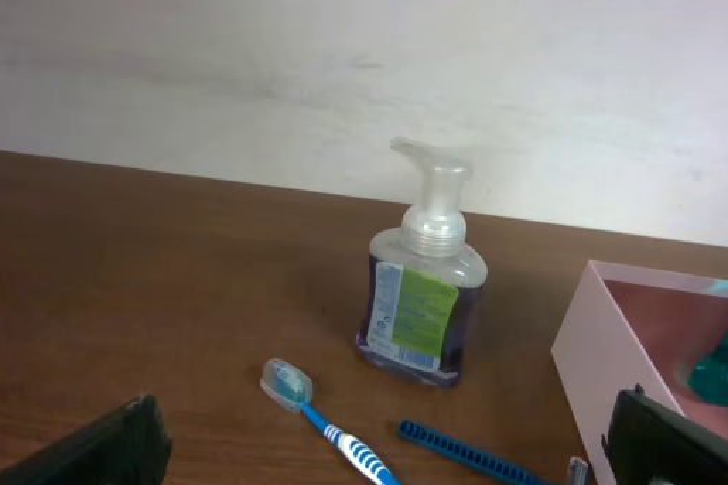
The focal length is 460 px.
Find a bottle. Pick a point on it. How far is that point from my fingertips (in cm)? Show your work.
Where the fingertips would meet: at (387, 418), depth ≈ 9.5 cm
Bottle: at (429, 270), depth ≈ 29.1 cm
Forward = object depth − fingertip depth = 29.1 − 9.5 = 19.6 cm
Right of the fingertips ≈ 2.4 cm
Down from the fingertips ≈ -2.4 cm
Total distance = √(forward² + right² + down²) = √(19.6² + 2.4² + (-2.4)²) = 19.9 cm
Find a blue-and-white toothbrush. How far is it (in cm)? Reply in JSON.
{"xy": [287, 388], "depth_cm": 29.9}
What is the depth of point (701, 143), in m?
0.583
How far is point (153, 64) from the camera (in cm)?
54.9
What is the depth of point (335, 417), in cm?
30.3
